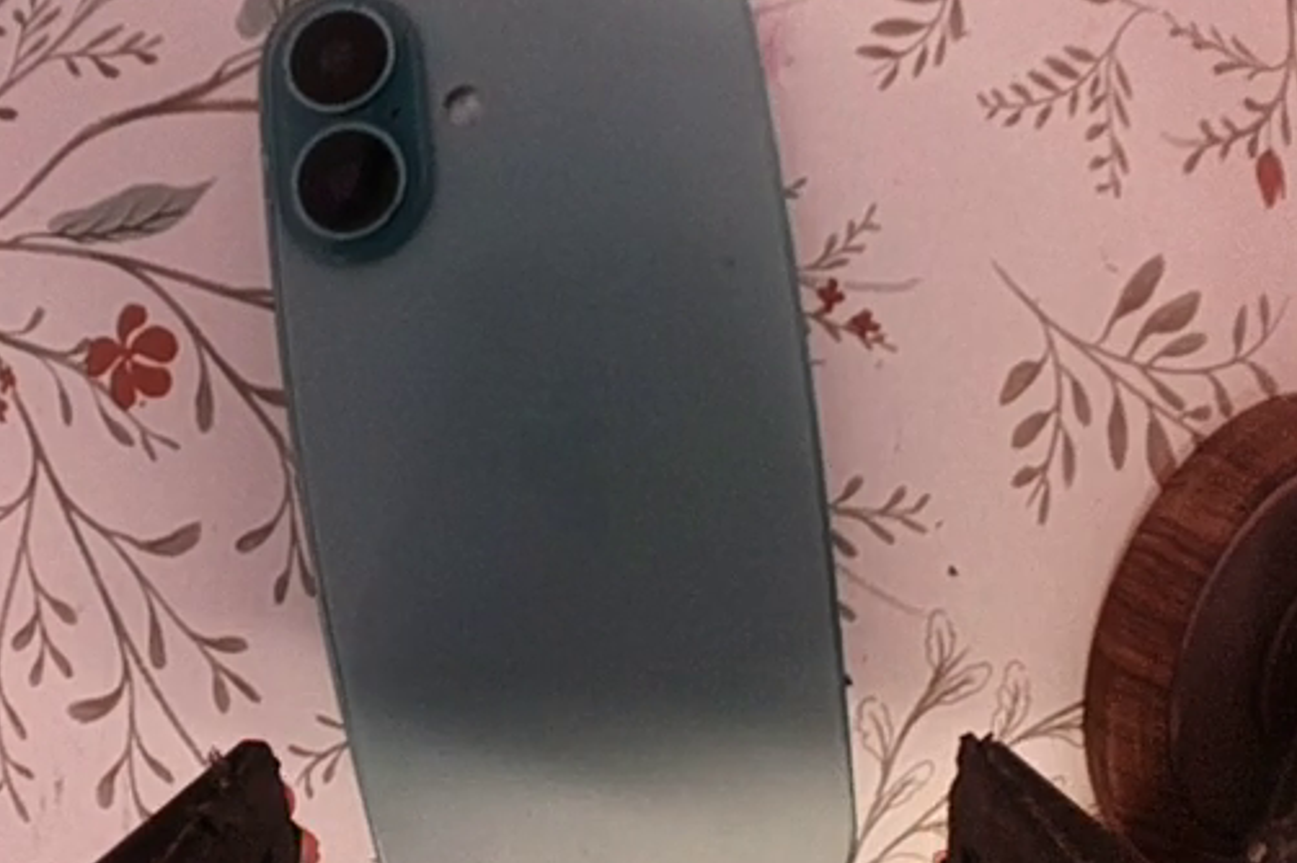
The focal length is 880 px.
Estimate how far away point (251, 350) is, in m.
0.121
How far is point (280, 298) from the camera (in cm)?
11.8
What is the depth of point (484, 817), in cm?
12.0
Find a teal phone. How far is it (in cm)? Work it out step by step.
Location: (536, 275)
Edges: (302, 488), (813, 412)
Size in pixels = √((813 − 302)² + (488 − 412)²) = 517 px
Physical size ≈ 7.3 cm
Distance from the camera = focal length × physical size ÷ size in pixels = 880 × 7.3 ÷ 517 = 12.4 cm
